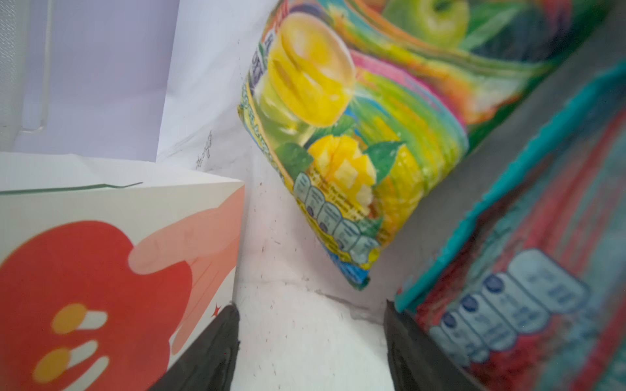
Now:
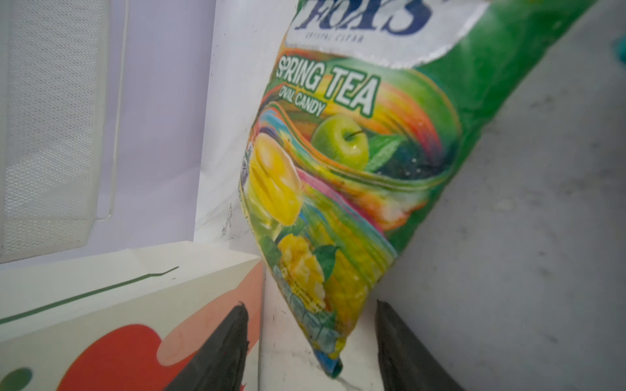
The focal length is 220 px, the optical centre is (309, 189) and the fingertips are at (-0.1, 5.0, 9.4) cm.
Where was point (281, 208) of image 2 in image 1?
[316, 107]
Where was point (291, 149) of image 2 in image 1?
[345, 28]
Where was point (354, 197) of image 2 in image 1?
[437, 82]
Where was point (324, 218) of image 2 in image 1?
[386, 111]
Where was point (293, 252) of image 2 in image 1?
[333, 155]
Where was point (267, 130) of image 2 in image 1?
[305, 8]
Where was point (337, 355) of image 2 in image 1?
[370, 267]
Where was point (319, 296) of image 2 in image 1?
[364, 202]
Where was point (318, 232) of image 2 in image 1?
[374, 128]
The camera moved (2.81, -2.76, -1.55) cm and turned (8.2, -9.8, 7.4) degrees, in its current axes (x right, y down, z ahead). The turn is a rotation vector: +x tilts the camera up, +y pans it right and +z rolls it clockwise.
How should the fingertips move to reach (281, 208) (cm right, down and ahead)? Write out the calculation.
Same point in image 1: (316, 107)
Lens distortion: small
Without the rotation = (316, 107) rotated by (-8.2, 9.8, -7.4) degrees = (345, 138)
Disparity in y = 138 - 208 = -70 px
Pixels from centre = 138 - 189 = -51 px
Depth = (focal length * move down - pixels from centre * move ahead) / disparity = (220 * (-2.76) - (-51) * (-1.55)) / (-70) = (-607.2 - 79.05) / (-70) = -686.25 / (-70) = 9.8 cm
Right of the camera = (x - centre x) * depth / focal length = (281 - 309) * 9.8 / 220 = -1.2 cm
Down from the camera = (y - centre y) * depth / focal length = (208 - 189) * 9.8 / 220 = 0.8 cm
Offset = (right, down, depth) - fingertips = (-1.2, 0.8, 9.8) - (-0.1, 5.0, 9.4) = (-1.1, -4.2, 0.4) cm
Would closing now pinch that exact spot? no
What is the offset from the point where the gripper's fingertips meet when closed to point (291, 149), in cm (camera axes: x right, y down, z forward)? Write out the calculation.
Same point in image 1: (345, 28)
Lens distortion: small
Without the rotation = (345, 28) rotated by (-8.2, 9.8, -7.4) degrees = (362, 62)
Disparity in y = 62 - 149 = -87 px
Pixels from centre = 62 - 189 = -127 px
Depth = (focal length * move down - pixels from centre * move ahead) / disparity = (220 * (-2.76) - (-127) * (-1.55)) / (-87) = (-607.2 - 196.85) / (-87) = -804.05 / (-87) = 9.2 cm
Right of the camera: about -0.7 cm
Down from the camera: about -1.5 cm
Offset = (right, down, depth) - fingertips = (-0.7, -1.5, 9.2) - (-0.1, 5.0, 9.4) = (-0.6, -6.5, -0.2) cm
Would closing now pinch that exact spot? no
